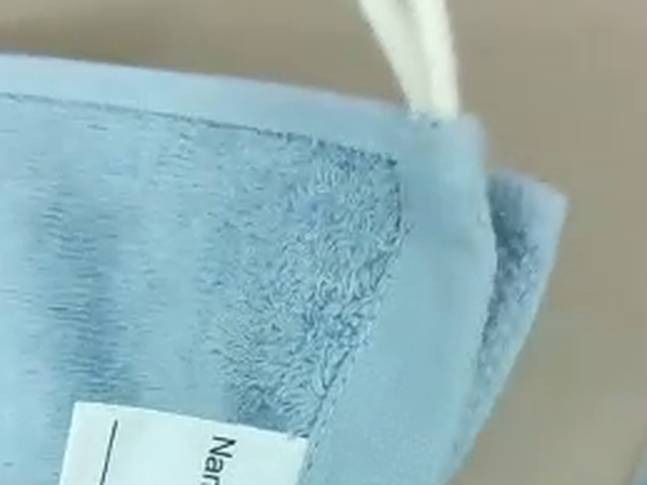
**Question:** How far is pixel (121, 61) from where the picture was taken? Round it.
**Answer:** The camera is 19 cm from pixel (121, 61).

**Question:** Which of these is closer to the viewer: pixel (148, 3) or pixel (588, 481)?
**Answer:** Pixel (148, 3).

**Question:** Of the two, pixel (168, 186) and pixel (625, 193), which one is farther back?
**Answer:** Pixel (625, 193), I'd say.

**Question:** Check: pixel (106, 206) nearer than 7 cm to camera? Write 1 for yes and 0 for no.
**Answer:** 0

